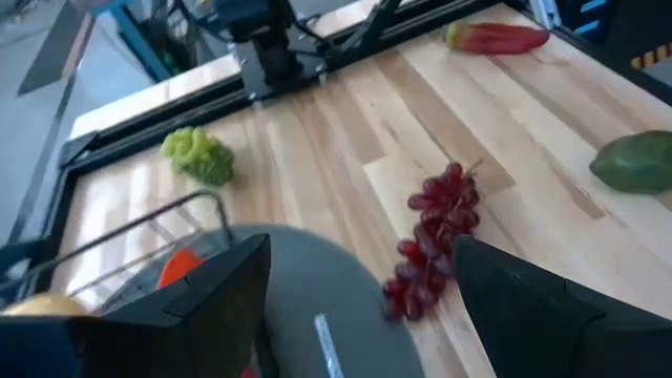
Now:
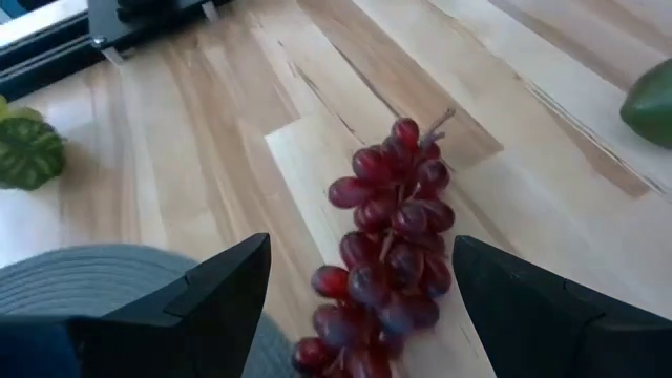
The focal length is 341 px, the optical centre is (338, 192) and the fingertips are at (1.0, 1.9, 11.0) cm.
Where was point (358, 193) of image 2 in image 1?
[424, 203]
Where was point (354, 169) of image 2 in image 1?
[423, 189]
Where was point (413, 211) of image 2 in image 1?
[456, 214]
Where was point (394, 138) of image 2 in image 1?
[447, 173]
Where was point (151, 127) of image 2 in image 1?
[287, 154]
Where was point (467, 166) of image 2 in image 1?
[491, 193]
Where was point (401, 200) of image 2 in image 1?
[450, 208]
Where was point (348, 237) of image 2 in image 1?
[417, 225]
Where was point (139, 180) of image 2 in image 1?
[282, 187]
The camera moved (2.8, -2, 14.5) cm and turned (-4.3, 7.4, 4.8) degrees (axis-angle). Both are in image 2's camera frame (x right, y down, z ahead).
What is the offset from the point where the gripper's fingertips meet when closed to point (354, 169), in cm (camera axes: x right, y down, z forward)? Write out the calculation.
Same point in image 1: (423, 189)
Lens distortion: small
Without the rotation = (423, 189) rotated by (4.3, -7.4, -4.8) degrees = (376, 159)
Parallax in x = 376 - 354 = 22 px
Pixels from centre = 376 - 338 = 38 px
Depth = (focal length · move right - pixels from centre · move ahead) / parallax = (341 · 2.8 - 38 · 14.5) / 22 = (954.8 - 551) / 22 = 403.8 / 22 = 18.4 cm
Right of the camera = (x - centre x) · depth / focal length = (354 - 338) · 18.4 / 341 = 0.9 cm
Down from the camera = (y - centre y) · depth / focal length = (169 - 192) · 18.4 / 341 = -1.2 cm
Offset = (right, down, depth) - fingertips = (0.9, -1.2, 18.4) - (1.0, 1.9, 11.0) = (-0.1, -3.1, 7.4) cm
Would closing now pinch that exact spot? no
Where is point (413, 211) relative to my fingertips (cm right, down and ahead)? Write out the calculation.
Same point in image 1: (456, 214)
Lens distortion: small
Without the rotation = (456, 214) rotated by (4.3, -7.4, -4.8) degrees = (409, 180)
Parallax in y = 180 - 211 = -31 px
Pixels from centre = 180 - 192 = -12 px
Depth = (focal length · move down - pixels from centre · move ahead) / parallax = (341 · (-2) - (-12) · 14.5) / (-31) = (-682 - (-174)) / (-31) = -508 / (-31) = 16.4 cm
Right of the camera = (x - centre x) · depth / focal length = (413 - 338) · 16.4 / 341 = 3.6 cm
Down from the camera = (y - centre y) · depth / focal length = (211 - 192) · 16.4 / 341 = 0.9 cm
Offset = (right, down, depth) - fingertips = (3.6, 0.9, 16.4) - (1.0, 1.9, 11.0) = (2.6, -1.0, 5.4) cm
Would closing now pinch that exact spot? no
